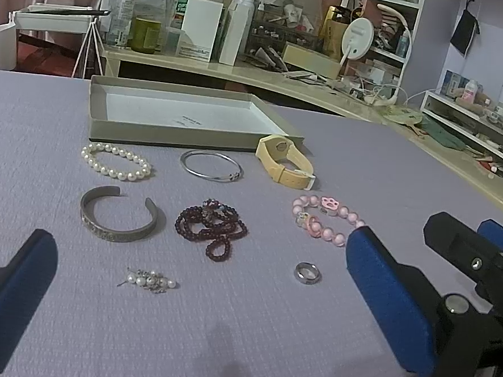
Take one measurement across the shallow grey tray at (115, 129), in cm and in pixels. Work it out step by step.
Real size ≈ 31.0 cm
Edge pixels: (88, 107), (289, 124)
Apparent size = √((289 − 88)² + (124 − 107)²) = 202 px
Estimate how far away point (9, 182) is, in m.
0.29
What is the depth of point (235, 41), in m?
1.07
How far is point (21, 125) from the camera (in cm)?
39.4
